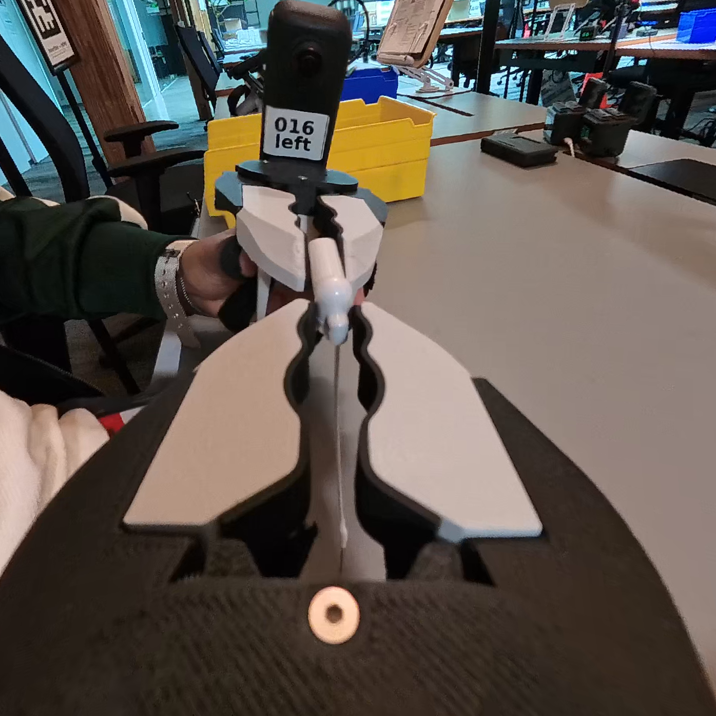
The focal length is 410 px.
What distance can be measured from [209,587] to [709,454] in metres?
0.275

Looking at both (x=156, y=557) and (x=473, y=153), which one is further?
(x=473, y=153)

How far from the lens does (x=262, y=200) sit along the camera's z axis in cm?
19.0

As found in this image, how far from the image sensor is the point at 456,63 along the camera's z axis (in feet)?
12.735

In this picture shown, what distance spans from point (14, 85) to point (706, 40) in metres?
2.435

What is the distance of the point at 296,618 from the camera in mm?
52

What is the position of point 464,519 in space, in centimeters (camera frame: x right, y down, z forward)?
(1.6, 2.5, 6.9)

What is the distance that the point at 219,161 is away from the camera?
1.458 feet

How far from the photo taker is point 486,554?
0.065m

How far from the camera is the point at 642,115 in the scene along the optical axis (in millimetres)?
599

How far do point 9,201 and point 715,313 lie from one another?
1.909 ft

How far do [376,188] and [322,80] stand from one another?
1.027 ft

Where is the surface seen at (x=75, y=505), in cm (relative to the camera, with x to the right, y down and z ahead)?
(-4.6, 2.3, 6.6)

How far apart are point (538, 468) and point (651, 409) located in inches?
9.15

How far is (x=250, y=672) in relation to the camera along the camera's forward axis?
1.88 inches

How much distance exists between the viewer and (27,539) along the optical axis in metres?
0.061

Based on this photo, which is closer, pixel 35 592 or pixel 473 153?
pixel 35 592

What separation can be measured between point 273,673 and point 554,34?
133.77 inches

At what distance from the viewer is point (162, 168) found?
0.941 metres

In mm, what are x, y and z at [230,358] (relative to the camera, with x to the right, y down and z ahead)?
(-32, -1, 99)
